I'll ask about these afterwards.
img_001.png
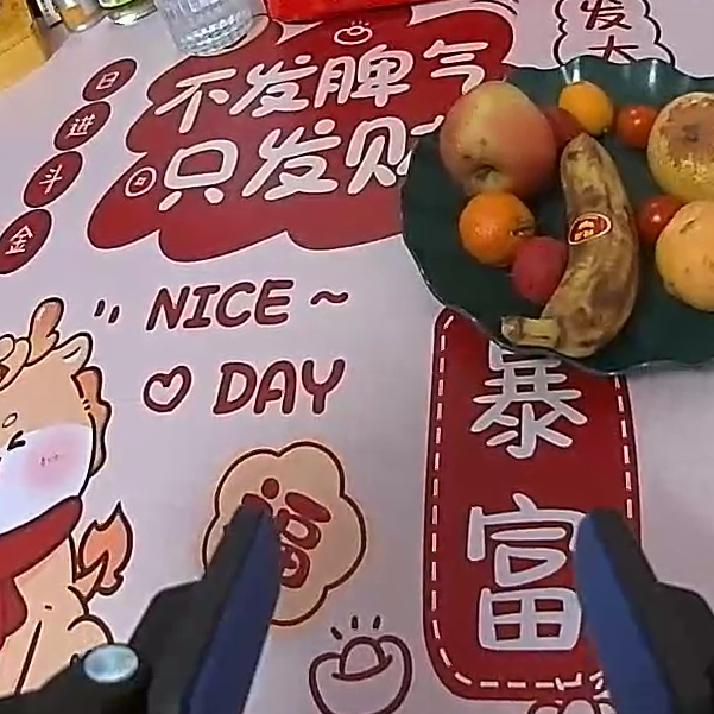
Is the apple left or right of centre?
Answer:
right
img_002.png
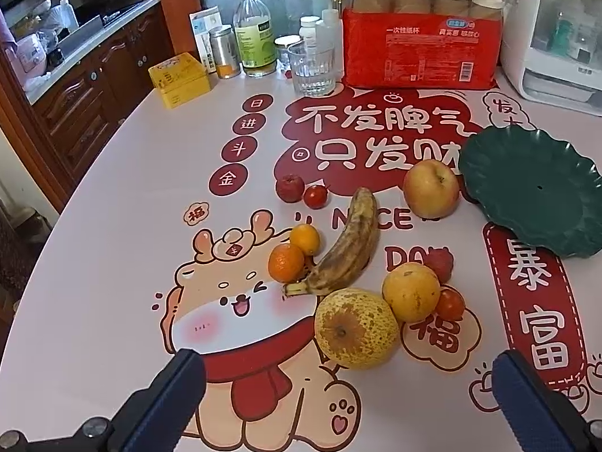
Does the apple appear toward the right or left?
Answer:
right
